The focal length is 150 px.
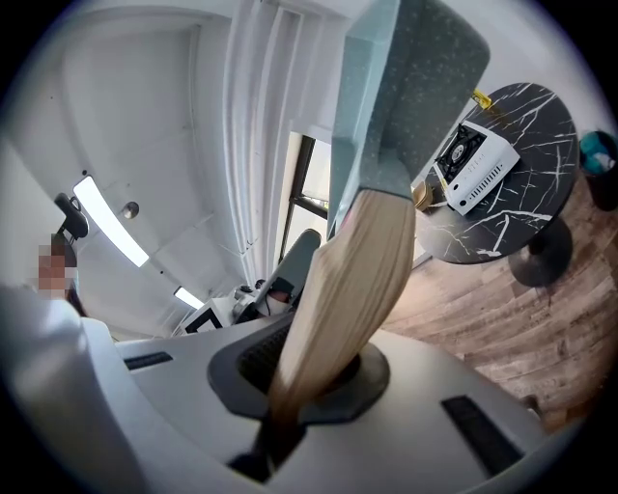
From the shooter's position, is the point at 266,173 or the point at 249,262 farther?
the point at 249,262

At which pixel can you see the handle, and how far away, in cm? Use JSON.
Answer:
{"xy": [348, 280], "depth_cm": 5.1}

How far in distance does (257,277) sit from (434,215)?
350.3 cm

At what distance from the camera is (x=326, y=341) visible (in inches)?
2.00

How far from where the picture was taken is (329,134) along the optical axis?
3.419ft

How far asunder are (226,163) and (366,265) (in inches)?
53.59

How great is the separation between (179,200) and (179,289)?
1583mm

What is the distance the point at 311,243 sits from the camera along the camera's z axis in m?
0.16

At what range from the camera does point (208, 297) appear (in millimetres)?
3889

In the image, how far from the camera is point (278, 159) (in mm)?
1396

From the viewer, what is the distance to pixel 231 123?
779 mm

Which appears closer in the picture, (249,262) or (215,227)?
(249,262)

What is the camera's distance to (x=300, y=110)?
1.00 metres

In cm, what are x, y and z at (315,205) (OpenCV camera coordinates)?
(10.5, -52.4, 199.6)

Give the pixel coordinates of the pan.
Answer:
(406, 88)

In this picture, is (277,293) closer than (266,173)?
Yes

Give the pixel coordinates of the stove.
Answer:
[476,167]

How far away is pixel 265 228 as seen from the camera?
2343mm

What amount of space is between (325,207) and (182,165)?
7.266 feet

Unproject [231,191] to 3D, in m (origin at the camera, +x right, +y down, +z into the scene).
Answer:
(-0.718, -0.486, 1.230)
